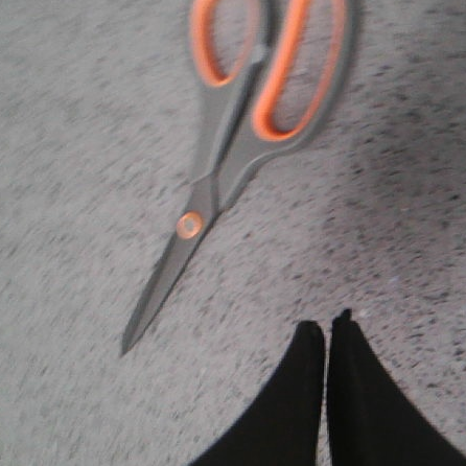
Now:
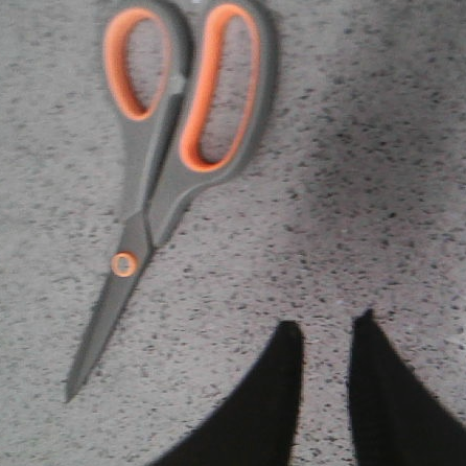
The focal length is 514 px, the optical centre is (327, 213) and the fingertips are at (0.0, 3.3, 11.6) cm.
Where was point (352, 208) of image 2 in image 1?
[415, 187]
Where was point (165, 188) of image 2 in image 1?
[236, 153]
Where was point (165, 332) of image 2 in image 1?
[221, 295]
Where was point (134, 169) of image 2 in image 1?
[207, 134]
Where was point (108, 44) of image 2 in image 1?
[195, 10]
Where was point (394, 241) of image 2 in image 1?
[454, 223]
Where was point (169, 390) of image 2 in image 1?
[220, 352]
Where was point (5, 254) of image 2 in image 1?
[76, 208]
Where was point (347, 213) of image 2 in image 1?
[409, 192]
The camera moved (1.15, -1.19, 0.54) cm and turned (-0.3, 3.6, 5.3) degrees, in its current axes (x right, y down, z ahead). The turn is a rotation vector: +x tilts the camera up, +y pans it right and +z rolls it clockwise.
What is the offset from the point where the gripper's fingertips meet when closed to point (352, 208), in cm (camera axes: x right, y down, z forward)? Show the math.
Match in image 1: (415, 187)
Lens distortion: small
Corrected for the turn = (415, 187) rotated by (0.3, -3.6, -5.3) degrees = (379, 178)
Shift in y = 178 − 208 = -30 px
Pixels from centre = 178 − 213 = -35 px
Depth = (focal length × move down − pixels from centre × move ahead) ÷ shift = (514 × (-1.19) − (-35) × 0.54) ÷ (-30) = (-611.66 − (-18.9)) ÷ (-30) = -592.76 ÷ (-30) = 19.8 cm
Right of the camera = (x − centre x) × depth ÷ focal length = (352 − 327) × 19.8 ÷ 514 = 1.0 cm
Down from the camera = (y − centre y) × depth ÷ focal length = (208 − 213) × 19.8 ÷ 514 = -0.2 cm
Offset = (right, down, depth) − fingertips = (1.0, -0.2, 19.8) − (0.0, 3.3, 11.6) = (1.0, -3.5, 8.2) cm
Between the fingers? no
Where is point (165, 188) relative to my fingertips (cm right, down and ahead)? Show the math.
Match in image 1: (236, 153)
Lens distortion: small
Corrected for the turn = (236, 153) rotated by (0.3, -3.6, -5.3) degrees = (197, 160)
Shift in x = 197 − 165 = 32 px
Pixels from centre = 197 − 327 = -130 px
Depth = (focal length × move right − pixels from centre × move ahead) ÷ shift = (514 × 1.15 − (-130) × 0.54) ÷ 32 = (591.1 − (-70.2)) ÷ 32 = 661.3 ÷ 32 = 20.7 cm
Right of the camera = (x − centre x) × depth ÷ focal length = (165 − 327) × 20.7 ÷ 514 = -6.5 cm
Down from the camera = (y − centre y) × depth ÷ focal length = (188 − 213) × 20.7 ÷ 514 = -1.0 cm
Offset = (right, down, depth) − fingertips = (-6.5, -1.0, 20.7) − (0.0, 3.3, 11.6) = (-6.5, -4.3, 9.1) cm
Between the fingers? no
